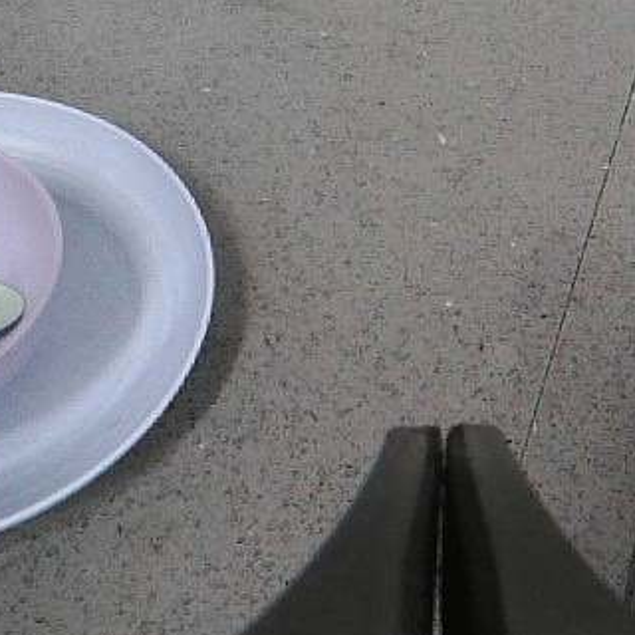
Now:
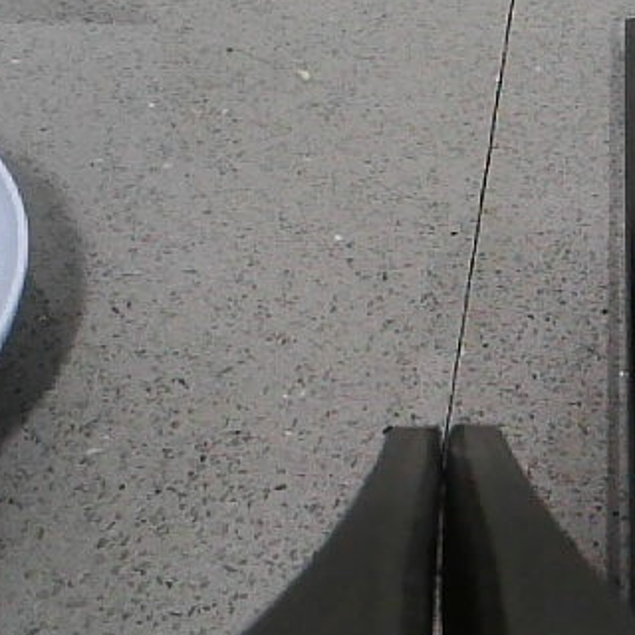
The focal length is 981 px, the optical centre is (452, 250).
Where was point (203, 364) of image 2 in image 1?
[329, 402]
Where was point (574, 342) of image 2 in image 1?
[626, 435]
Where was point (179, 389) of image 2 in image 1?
[309, 421]
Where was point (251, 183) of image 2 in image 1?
[384, 240]
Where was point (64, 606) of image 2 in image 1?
[210, 585]
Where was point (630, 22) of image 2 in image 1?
out of view
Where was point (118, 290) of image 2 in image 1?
[270, 324]
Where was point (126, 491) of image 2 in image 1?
[262, 500]
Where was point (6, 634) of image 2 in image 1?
[169, 599]
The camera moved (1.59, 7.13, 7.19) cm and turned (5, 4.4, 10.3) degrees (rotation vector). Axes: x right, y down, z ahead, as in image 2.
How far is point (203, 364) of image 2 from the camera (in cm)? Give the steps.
In image 1: (329, 402)
Lens distortion: small
Corrected for the turn = (329, 402) rotated by (-5, -4.4, -10.3) degrees = (287, 520)
Parallax in y = 520 - 364 = 156 px
Pixels from centre = 520 - 250 = 270 px
Depth = (focal length * move down - pixels from centre * move ahead) / parallax = (981 * 7.13 - 270 * 7.19) / 156 = (6994.53 - 1941.3) / 156 = 5053.23 / 156 = 32.4 cm
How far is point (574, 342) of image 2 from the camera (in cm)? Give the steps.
In image 1: (626, 435)
Lens distortion: small
Corrected for the turn = (626, 435) rotated by (-5, -4.4, -10.3) degrees = (590, 494)
Parallax in y = 494 - 342 = 152 px
Pixels from centre = 494 - 250 = 244 px
Depth = (focal length * move down - pixels from centre * move ahead) / parallax = (981 * 7.13 - 244 * 7.19) / 152 = (6994.53 - 1754.36) / 152 = 5240.17 / 152 = 34.5 cm
